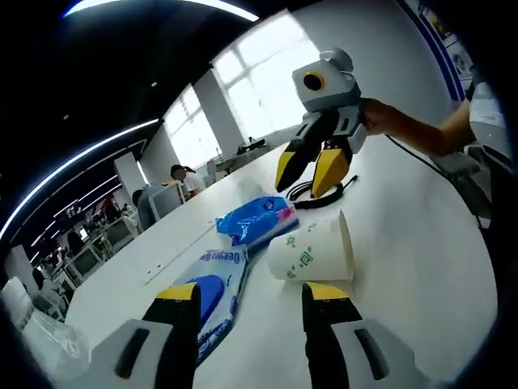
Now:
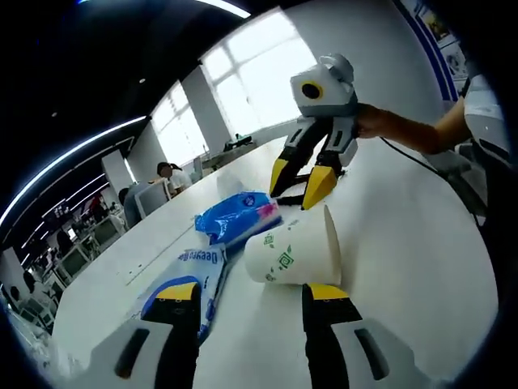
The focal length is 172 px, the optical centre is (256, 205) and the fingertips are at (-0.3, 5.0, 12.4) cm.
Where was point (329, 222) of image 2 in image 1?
[344, 225]
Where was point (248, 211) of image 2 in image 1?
[268, 214]
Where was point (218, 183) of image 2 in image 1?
[238, 188]
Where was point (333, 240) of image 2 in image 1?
[347, 240]
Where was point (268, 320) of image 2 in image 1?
[288, 314]
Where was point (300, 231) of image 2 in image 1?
[318, 233]
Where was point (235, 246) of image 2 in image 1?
[256, 247]
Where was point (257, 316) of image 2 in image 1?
[277, 312]
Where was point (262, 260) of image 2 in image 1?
[284, 259]
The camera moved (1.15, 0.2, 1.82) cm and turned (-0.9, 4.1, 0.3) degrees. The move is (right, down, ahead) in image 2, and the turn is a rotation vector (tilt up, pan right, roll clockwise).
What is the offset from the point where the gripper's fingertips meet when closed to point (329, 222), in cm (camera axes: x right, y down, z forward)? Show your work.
In image 1: (344, 225)
Lens distortion: small
Without the rotation = (344, 225) rotated by (0.9, -4.1, -0.3) degrees = (329, 221)
Disparity in y = 221 - 222 = -1 px, too small to triangulate
Depth by eye: about 14.3 cm
Right of the camera: about 6.6 cm
Down from the camera: about 1.5 cm
Offset = (right, down, depth) - fingertips = (6.6, 1.5, 14.3) - (-0.3, 5.0, 12.4) = (6.9, -3.5, 1.9) cm
Between the fingers? no
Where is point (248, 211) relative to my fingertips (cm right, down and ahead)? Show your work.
In image 1: (268, 214)
Lens distortion: small
Without the rotation = (268, 214) rotated by (0.9, -4.1, -0.3) degrees = (256, 211)
Disparity in x = 256 - 248 = 8 px, too small to triangulate
Depth by eye: about 26.4 cm
Right of the camera = (x - centre x) * depth / focal length = (248 - 256) * 26.4 / 172 = -1.2 cm
Down from the camera = (y - centre y) * depth / focal length = (211 - 205) * 26.4 / 172 = 0.9 cm
Offset = (right, down, depth) - fingertips = (-1.2, 0.9, 26.4) - (-0.3, 5.0, 12.4) = (-0.9, -4.1, 14.0) cm
Between the fingers? no
